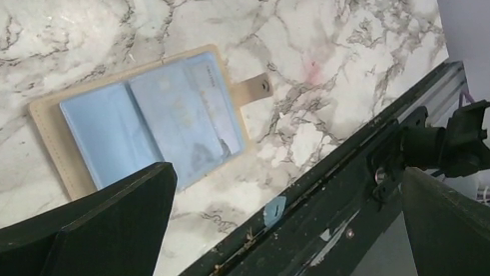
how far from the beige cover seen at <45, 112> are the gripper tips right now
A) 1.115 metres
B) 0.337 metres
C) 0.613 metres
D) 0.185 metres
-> D
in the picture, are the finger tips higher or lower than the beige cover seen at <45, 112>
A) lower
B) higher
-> A
